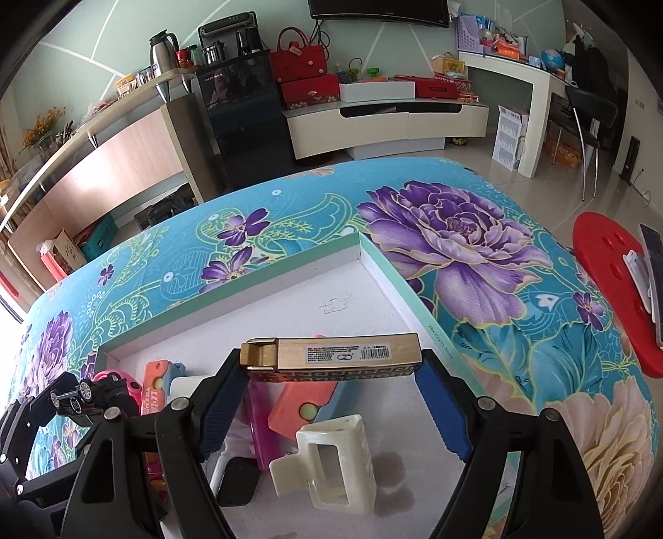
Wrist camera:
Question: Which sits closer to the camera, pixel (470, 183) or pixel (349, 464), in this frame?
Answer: pixel (349, 464)

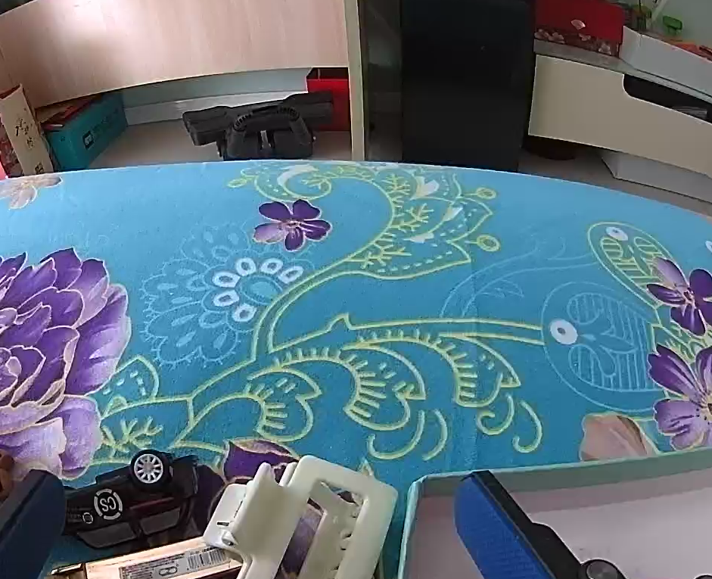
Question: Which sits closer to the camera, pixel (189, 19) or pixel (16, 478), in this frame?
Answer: pixel (16, 478)

